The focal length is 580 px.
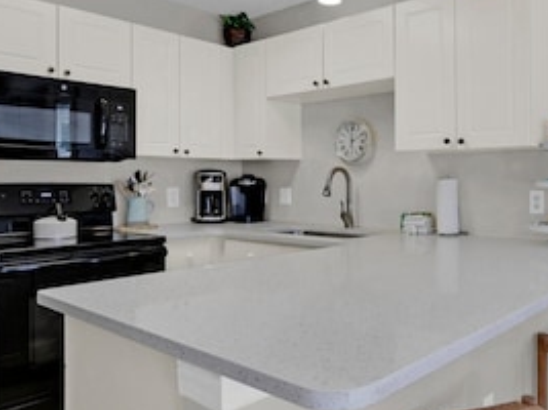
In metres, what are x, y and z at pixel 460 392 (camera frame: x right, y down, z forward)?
(0.54, 0.55, 1.60)

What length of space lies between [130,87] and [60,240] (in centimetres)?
94

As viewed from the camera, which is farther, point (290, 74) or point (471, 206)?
point (290, 74)

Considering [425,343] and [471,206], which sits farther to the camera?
[471,206]

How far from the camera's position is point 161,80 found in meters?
3.64

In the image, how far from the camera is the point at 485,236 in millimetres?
2800

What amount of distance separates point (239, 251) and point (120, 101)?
1.03 meters

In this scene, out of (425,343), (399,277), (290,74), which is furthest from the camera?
(290,74)

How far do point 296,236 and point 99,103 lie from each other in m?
1.23

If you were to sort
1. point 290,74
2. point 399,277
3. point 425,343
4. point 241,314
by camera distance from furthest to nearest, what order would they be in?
point 290,74 > point 399,277 > point 241,314 > point 425,343

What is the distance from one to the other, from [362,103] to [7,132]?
73.2 inches

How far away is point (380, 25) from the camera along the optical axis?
303cm

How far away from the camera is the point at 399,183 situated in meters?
3.30

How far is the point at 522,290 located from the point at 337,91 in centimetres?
223

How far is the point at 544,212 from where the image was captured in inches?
103

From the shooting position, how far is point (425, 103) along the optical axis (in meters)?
2.80

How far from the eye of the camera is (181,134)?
3713 mm

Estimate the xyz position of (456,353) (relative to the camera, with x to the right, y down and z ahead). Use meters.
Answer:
(0.31, 0.25, 0.94)

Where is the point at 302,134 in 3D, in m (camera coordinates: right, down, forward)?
(0.21, -0.46, 3.92)

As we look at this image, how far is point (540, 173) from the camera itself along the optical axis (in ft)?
8.67

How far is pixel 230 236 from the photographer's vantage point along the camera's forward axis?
3517 millimetres

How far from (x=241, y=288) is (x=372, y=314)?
16.8 inches

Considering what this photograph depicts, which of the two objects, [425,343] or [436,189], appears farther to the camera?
[436,189]
